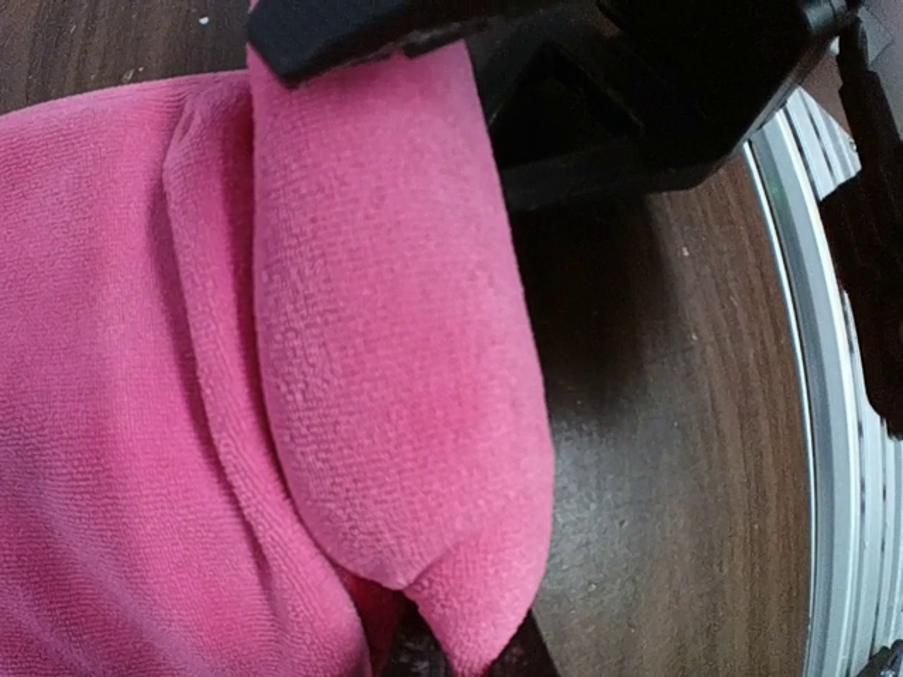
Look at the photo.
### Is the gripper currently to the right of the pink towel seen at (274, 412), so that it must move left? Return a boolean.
true

